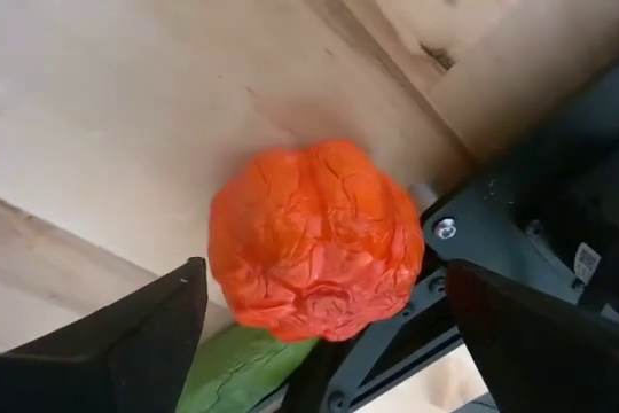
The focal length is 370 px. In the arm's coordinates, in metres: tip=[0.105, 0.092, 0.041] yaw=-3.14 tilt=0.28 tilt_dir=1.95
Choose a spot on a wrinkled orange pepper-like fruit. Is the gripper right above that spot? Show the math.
Wrinkled orange pepper-like fruit: pixel (312, 239)
Spot straight below the gripper: (329, 262)
Gap right in the picture ≈ -0.005 m
Gap up in the picture ≈ 0.007 m
Picture right, in the arm's axes = (cos(yaw), sin(yaw)) = (cos(-3.14), sin(-3.14)) = (-1.000, -0.002)
Picture up, in the arm's axes = (-sin(yaw), cos(yaw)) = (0.002, -1.000)
Move = gap right · picture right + gap up · picture up = -0.005 · (-1.000, -0.002) + 0.007 · (0.002, -1.000) = (0.005, -0.007) m
New position = tip + move = (0.105, 0.092) + (0.005, -0.007) = (0.110, 0.085) m
Length of the move = √(0.005² + (-0.007)²) = 0.009 m
Lined up (within 0.02 m)? 0.009 < 0.02, so yes
